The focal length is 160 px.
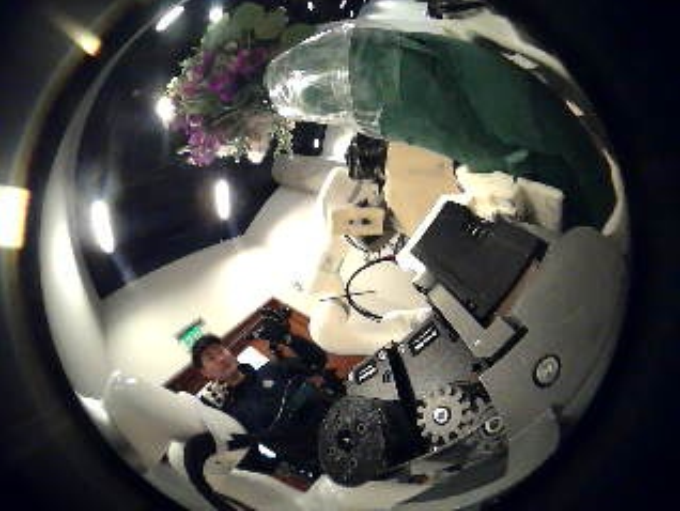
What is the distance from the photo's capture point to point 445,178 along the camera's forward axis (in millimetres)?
156

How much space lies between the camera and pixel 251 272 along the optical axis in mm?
1943

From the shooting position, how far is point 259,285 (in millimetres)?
1848

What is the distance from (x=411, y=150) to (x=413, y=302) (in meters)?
2.204

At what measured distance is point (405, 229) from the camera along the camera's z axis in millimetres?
178

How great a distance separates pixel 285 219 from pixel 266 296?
1360 mm

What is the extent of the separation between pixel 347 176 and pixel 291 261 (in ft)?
6.566

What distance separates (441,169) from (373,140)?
0.085 m

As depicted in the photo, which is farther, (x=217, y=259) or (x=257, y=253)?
(x=257, y=253)

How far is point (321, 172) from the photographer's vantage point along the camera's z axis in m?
2.587

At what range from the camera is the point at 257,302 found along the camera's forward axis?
1.664m

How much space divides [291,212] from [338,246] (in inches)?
97.04

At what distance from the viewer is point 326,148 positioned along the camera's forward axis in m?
3.737

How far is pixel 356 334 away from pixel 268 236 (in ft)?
7.916

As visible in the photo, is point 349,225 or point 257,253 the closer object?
point 349,225

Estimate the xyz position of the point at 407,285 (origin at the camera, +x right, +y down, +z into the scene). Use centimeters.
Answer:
(92.9, 41.5, 212.1)

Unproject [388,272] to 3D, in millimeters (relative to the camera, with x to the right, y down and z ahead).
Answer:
(676, 242, 2219)

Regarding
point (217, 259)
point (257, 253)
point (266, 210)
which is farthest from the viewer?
point (266, 210)

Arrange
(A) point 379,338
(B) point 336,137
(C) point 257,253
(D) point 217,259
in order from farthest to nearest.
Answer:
1. (B) point 336,137
2. (C) point 257,253
3. (D) point 217,259
4. (A) point 379,338

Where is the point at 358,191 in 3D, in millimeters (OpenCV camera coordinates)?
(45, -157, 377)

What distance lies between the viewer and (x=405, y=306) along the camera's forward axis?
1990 millimetres

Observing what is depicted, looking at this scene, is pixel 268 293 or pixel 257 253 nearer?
pixel 268 293

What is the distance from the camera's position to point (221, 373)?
46.8cm
